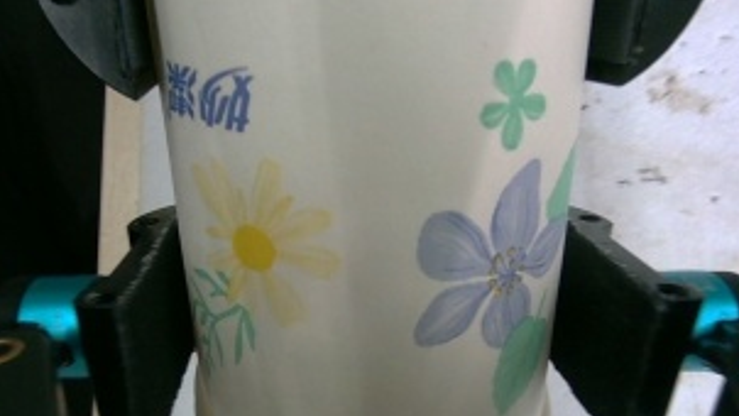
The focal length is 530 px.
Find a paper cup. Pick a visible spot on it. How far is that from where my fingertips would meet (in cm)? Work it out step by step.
Where the fingertips would meet: at (362, 299), depth ≈ 11.2 cm
Paper cup: at (373, 91), depth ≈ 6.1 cm
Forward = object depth - fingertip depth = 6.1 - 11.2 = -5.1 cm
Right of the fingertips ≈ -0.3 cm
Down from the fingertips ≈ -2.7 cm
Straight-line distance = √(forward² + right² + down²) = √((-5.1)² + (-0.3)² + (-2.7)²) = 5.8 cm
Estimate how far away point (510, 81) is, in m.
0.064
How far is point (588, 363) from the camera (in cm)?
8.6
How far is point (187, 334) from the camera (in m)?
0.097
